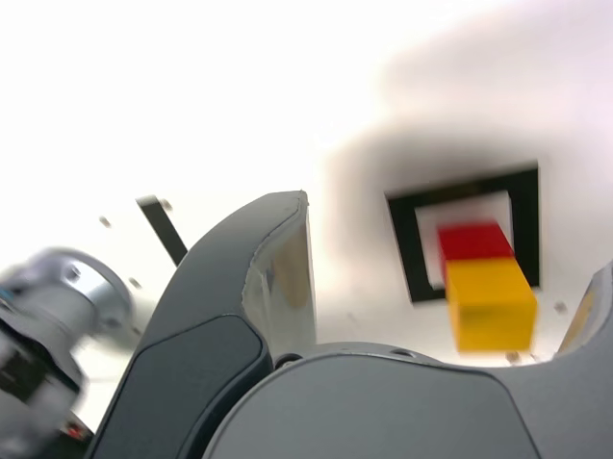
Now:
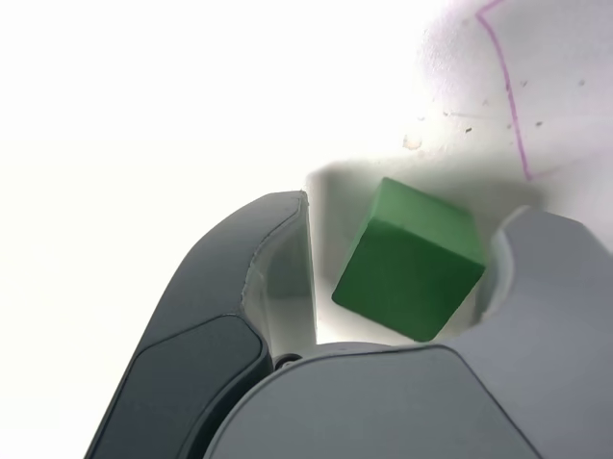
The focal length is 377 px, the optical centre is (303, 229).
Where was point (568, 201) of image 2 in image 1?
out of view
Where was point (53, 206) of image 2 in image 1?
out of view
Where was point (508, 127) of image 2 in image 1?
out of view
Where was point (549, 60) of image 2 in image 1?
out of view
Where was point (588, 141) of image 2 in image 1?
out of view
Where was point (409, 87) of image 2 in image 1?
out of view
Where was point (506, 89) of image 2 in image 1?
out of view
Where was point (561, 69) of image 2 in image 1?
out of view
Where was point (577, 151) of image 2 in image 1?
out of view
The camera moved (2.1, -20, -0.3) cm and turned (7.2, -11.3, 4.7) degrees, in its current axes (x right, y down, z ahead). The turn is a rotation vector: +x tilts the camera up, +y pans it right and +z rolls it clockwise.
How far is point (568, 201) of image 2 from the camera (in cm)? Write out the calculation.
Same point in image 1: out of view, so can't triangulate
Depth ≈ 13.3 cm
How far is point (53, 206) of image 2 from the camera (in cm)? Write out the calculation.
Same point in image 1: out of view, so can't triangulate
Depth ≈ 21.1 cm
